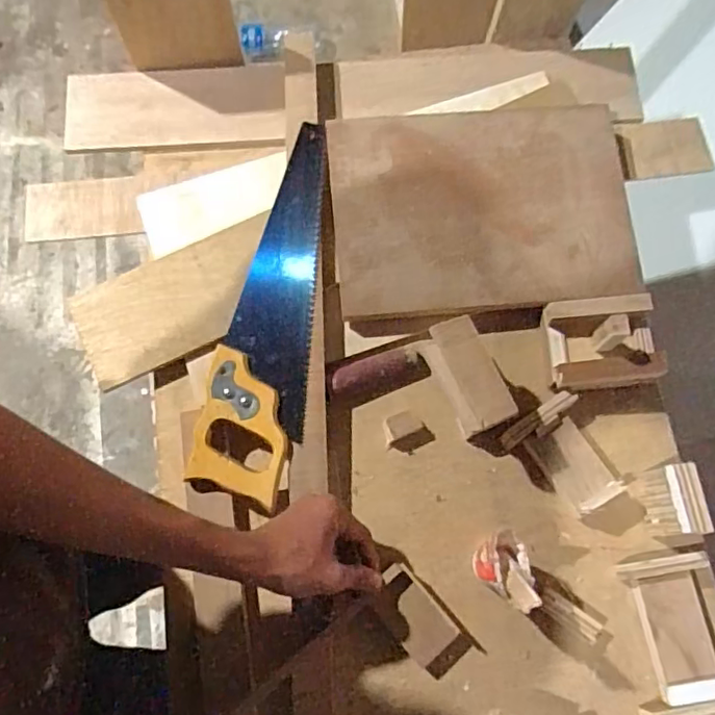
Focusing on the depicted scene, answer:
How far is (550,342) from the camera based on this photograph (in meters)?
0.622

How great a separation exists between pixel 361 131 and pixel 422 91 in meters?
0.111

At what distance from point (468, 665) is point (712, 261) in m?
0.897

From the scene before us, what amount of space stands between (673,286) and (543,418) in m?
0.706

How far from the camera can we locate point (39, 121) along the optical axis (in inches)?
68.35

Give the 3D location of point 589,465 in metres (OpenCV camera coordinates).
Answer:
(0.230, 0.107, 0.593)

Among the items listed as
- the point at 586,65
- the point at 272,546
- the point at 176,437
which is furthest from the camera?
the point at 586,65

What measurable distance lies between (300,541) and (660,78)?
1.176 metres

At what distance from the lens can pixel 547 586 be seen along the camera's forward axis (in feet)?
1.844

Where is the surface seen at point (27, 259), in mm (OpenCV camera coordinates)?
(-878, -260, 1581)

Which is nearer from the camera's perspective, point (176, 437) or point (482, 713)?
point (482, 713)

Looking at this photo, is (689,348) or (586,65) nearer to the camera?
(586,65)

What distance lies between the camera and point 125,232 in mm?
686

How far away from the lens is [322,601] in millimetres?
550

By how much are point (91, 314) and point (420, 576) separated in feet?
1.435

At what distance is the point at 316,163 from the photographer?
2.168 feet

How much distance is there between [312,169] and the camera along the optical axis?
25.94 inches

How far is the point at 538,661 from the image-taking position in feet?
1.811

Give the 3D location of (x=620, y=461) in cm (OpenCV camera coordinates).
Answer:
(26.9, 10.7, 61.2)

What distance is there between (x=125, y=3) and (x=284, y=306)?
37.1 centimetres

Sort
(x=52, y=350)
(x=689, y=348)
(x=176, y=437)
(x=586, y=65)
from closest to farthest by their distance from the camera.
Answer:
(x=176, y=437), (x=586, y=65), (x=689, y=348), (x=52, y=350)

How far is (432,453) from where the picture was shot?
2.005 ft

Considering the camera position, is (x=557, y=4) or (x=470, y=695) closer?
(x=470, y=695)
